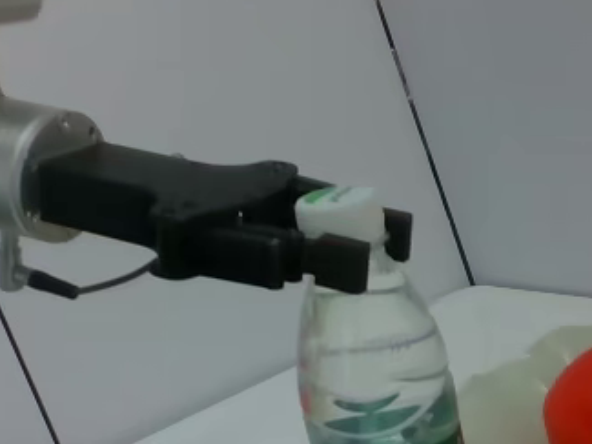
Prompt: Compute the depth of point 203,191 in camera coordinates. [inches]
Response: 16.0

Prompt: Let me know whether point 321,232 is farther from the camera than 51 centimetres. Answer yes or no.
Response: no

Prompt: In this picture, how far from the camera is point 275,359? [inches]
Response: 37.1

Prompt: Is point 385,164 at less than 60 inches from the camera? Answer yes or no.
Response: yes

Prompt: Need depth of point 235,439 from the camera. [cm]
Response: 81.4

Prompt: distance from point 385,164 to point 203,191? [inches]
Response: 22.9

